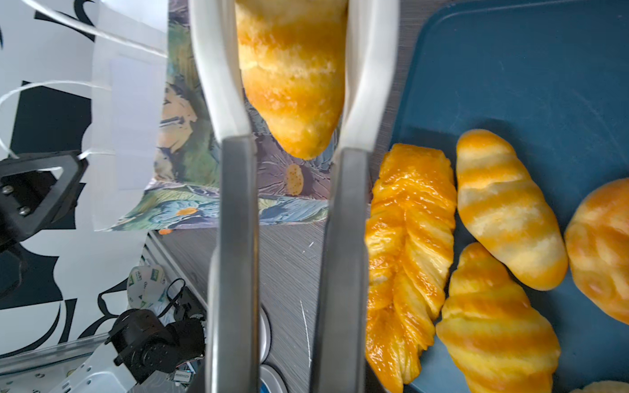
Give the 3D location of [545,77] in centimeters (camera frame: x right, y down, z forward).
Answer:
(19.8, -9.8, 27.5)

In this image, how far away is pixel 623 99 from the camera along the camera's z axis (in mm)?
249

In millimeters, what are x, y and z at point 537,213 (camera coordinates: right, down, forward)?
(171, 11, 254)

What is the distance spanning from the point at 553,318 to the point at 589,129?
0.144m

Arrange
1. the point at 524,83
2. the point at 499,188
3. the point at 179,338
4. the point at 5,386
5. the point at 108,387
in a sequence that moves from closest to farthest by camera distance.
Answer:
the point at 499,188 < the point at 524,83 < the point at 108,387 < the point at 179,338 < the point at 5,386

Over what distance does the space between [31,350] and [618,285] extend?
96.3 cm

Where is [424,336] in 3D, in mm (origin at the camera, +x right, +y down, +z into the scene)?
(97, 117, 293)

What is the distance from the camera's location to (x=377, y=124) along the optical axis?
64 mm

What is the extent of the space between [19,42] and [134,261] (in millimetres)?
498

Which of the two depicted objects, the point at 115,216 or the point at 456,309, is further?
the point at 456,309

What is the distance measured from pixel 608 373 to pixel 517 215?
11.9 centimetres

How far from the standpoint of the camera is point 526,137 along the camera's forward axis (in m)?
0.281

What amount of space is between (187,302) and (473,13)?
617mm

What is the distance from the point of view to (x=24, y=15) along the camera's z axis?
1.413 feet

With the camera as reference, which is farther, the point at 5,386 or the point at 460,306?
the point at 5,386

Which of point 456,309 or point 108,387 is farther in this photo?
point 108,387

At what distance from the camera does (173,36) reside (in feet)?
0.540

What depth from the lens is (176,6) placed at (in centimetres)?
16.8

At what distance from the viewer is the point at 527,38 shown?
0.282m

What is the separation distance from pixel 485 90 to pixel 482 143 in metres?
0.059

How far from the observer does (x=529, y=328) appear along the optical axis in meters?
0.249

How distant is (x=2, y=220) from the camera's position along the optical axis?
0.784 feet

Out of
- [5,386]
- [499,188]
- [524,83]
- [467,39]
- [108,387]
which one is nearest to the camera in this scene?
[499,188]
